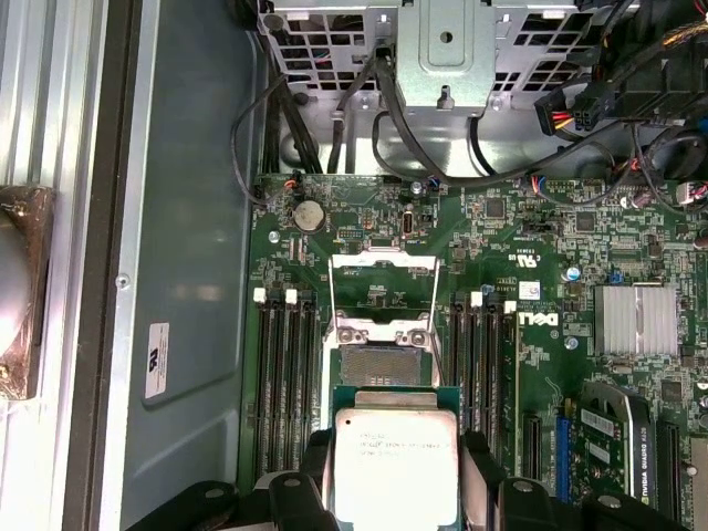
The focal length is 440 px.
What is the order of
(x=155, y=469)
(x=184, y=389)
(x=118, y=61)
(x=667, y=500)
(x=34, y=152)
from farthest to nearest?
1. (x=34, y=152)
2. (x=667, y=500)
3. (x=184, y=389)
4. (x=155, y=469)
5. (x=118, y=61)

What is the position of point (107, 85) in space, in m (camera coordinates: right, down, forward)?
(-0.085, -0.066, 0.151)

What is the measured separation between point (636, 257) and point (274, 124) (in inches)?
10.25

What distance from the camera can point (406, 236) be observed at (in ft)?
0.952

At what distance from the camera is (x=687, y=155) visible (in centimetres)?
27.7

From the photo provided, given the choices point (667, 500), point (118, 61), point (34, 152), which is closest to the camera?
point (118, 61)

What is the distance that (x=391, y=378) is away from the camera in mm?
279

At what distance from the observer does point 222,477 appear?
0.274 m

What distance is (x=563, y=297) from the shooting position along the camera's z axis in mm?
280

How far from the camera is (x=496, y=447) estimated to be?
27.2cm

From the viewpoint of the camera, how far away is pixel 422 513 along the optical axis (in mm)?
145

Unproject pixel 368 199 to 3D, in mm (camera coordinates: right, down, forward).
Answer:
(11, -50, 294)

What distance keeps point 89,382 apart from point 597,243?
287mm

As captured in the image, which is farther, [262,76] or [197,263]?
[262,76]

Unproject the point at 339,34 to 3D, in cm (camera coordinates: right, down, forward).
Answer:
(-0.7, -13.5, 24.5)

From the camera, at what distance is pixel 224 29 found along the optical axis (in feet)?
0.778

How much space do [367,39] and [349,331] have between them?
0.570 feet

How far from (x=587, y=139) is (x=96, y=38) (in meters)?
0.369

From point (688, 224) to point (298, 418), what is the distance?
11.06 inches

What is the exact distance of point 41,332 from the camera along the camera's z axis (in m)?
0.322

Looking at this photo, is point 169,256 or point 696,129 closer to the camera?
point 169,256

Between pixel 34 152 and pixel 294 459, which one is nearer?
pixel 294 459

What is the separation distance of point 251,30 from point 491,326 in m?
0.242
